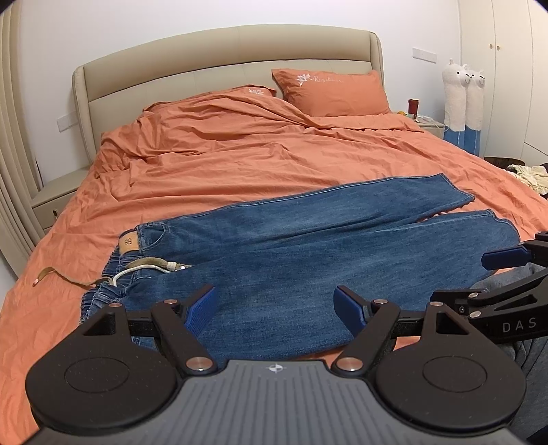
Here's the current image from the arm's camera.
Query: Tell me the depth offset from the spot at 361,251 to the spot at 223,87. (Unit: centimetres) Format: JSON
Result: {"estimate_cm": 75.6}
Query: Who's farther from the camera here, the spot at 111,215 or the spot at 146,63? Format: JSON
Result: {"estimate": "spot at 146,63"}
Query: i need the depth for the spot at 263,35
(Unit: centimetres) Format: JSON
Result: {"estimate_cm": 114.1}
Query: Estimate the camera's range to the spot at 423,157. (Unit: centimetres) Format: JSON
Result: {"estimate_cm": 79.7}
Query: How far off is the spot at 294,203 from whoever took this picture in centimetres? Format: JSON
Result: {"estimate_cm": 60.9}
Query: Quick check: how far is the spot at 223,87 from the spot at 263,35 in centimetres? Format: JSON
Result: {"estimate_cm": 40.4}
